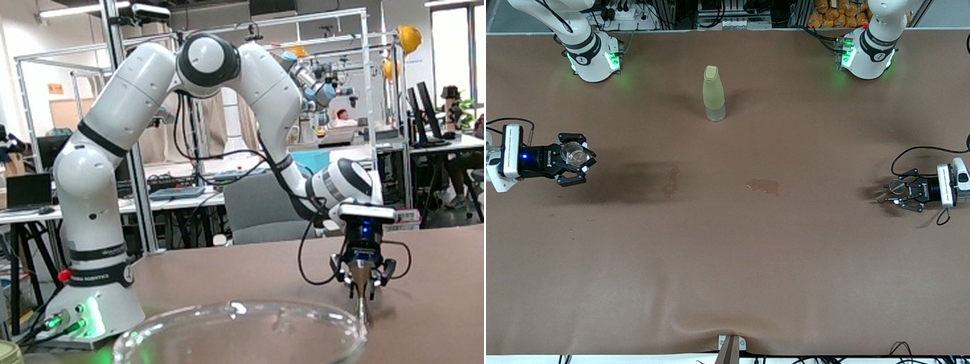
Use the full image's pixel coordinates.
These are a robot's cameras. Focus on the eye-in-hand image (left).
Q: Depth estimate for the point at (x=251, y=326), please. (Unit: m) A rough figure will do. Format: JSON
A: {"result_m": 0.14}
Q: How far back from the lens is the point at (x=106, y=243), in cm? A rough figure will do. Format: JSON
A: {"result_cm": 105}
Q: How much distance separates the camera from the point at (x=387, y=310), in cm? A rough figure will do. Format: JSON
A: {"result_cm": 100}
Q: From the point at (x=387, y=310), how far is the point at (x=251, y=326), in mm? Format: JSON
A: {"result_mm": 941}
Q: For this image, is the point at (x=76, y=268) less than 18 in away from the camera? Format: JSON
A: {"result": false}
